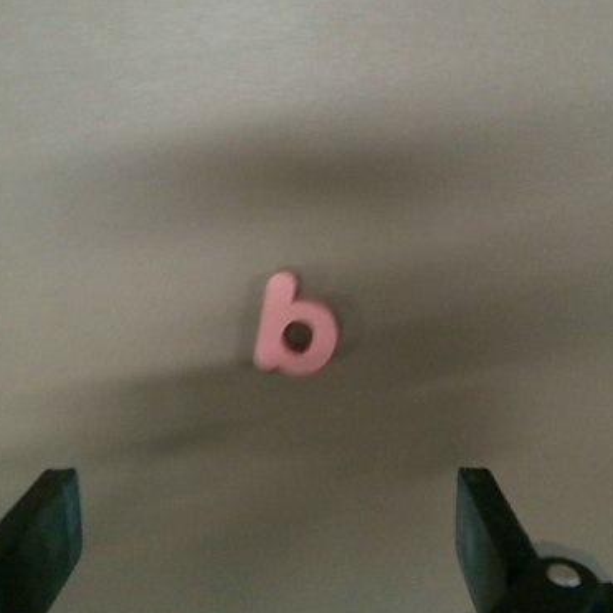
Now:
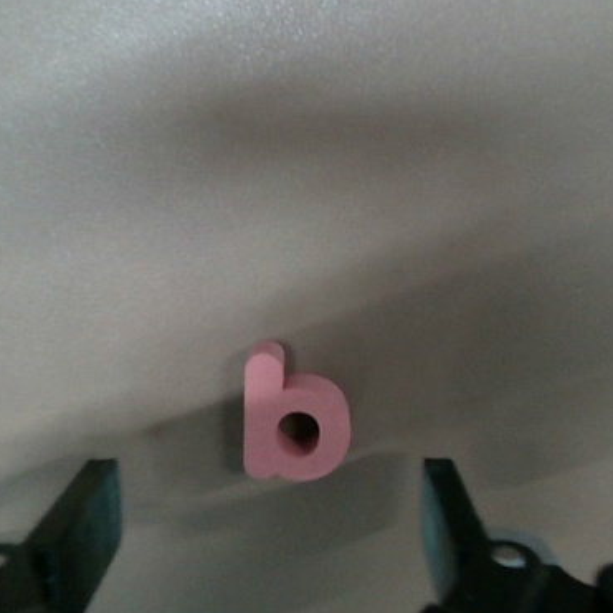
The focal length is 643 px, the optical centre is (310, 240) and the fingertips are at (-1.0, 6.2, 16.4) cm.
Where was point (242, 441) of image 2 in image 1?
[255, 338]
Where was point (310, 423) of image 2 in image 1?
[307, 330]
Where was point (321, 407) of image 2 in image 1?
[317, 320]
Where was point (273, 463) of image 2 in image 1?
[276, 357]
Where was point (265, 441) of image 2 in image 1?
[273, 340]
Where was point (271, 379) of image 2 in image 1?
[284, 294]
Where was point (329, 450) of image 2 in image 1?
[318, 353]
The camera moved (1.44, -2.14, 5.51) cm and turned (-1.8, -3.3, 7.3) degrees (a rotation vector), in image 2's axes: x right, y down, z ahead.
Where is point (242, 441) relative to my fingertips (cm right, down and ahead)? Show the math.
Match in image 1: (255, 338)
Lens distortion: small
Corrected for the turn = (255, 338) rotated by (1.8, 3.3, -7.3) degrees = (304, 321)
Parallax in y = 321 − 441 = -120 px
Pixels from centre = 321 − 240 = 81 px
Depth = (focal length × move down − pixels from centre × move ahead) ÷ parallax = (643 × (-2.14) − 81 × 5.51) ÷ (-120) = (-1376.02 − 446.31) ÷ (-120) = -1822.33 ÷ (-120) = 15.2 cm
Right of the camera = (x − centre x) × depth ÷ focal length = (242 − 310) × 15.2 ÷ 643 = -1.6 cm
Down from the camera = (y − centre y) × depth ÷ focal length = (441 − 240) × 15.2 ÷ 643 = 4.8 cm
From the fingertips = (right, down, depth) − fingertips = (-1.6, 4.8, 15.2) − (-1.0, 6.2, 16.4) = (-0.6, -1.4, -1.2) cm
If I closed now, would that point be between the fingertips? maybe
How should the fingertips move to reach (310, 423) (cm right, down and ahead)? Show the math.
Match in image 1: (307, 330)
Lens distortion: small
Corrected for the turn = (307, 330) rotated by (1.8, 3.3, -7.3) degrees = (354, 307)
Parallax in y = 307 − 423 = -116 px
Pixels from centre = 307 − 240 = 67 px
Depth = (focal length × move down − pixels from centre × move ahead) ÷ parallax = (643 × (-2.14) − 67 × 5.51) ÷ (-116) = (-1376.02 − 369.17) ÷ (-116) = -1745.19 ÷ (-116) = 15.0 cm
Right of the camera = (x − centre x) × depth ÷ focal length = (310 − 310) × 15.0 ÷ 643 = 0.0 cm
Down from the camera = (y − centre y) × depth ÷ focal length = (423 − 240) × 15.0 ÷ 643 = 4.3 cm
From the fingertips = (right, down, depth) − fingertips = (0.0, 4.3, 15.0) − (-1.0, 6.2, 16.4) = (1.0, -1.9, -1.4) cm
If I closed now, would that point be between the fingertips? no
